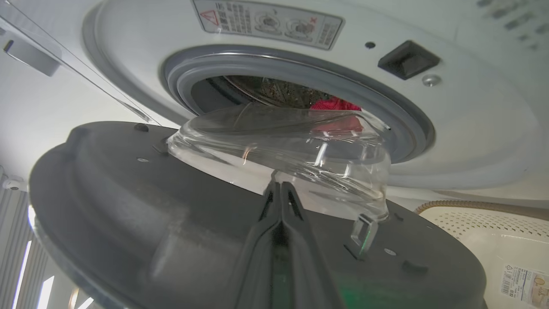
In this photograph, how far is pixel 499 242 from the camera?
392mm

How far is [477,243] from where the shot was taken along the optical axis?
0.408m

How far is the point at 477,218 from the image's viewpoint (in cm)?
37.6

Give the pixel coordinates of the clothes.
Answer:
(332, 104)
